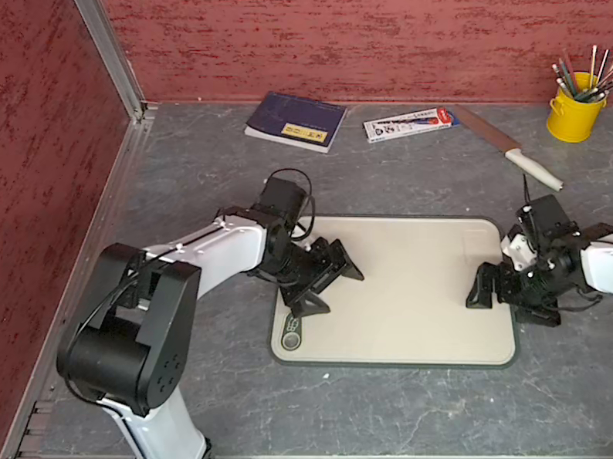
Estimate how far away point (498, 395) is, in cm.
85.1
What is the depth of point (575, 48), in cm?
115.8
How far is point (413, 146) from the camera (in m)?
1.17
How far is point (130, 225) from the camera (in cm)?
104.7
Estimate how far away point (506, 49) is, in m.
1.16
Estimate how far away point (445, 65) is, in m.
1.19
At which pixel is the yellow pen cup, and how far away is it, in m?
(570, 118), 1.133 m
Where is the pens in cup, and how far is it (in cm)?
(601, 82), 111.2 cm
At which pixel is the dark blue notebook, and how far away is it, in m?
(309, 125), 1.183 m
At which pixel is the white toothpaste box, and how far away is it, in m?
(381, 129), 1.173 m
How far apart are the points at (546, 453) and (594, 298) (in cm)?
24.3
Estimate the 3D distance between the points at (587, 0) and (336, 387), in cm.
83.0
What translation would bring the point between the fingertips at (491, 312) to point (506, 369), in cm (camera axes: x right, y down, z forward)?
1.5, 7.7, -4.0
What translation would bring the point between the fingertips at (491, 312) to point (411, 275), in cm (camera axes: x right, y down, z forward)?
-12.6, -5.0, 5.5
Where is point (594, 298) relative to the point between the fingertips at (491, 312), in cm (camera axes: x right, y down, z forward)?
11.2, -6.1, -14.7
